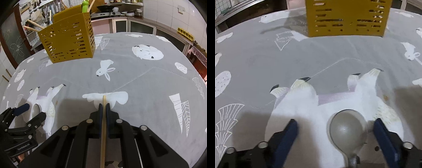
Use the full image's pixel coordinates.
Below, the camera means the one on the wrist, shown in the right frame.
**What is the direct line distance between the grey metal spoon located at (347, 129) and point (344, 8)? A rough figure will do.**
About 19 centimeters.

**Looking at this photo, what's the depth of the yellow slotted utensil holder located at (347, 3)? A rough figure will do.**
About 17 centimeters.

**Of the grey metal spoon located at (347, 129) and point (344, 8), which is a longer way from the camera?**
Point (344, 8).

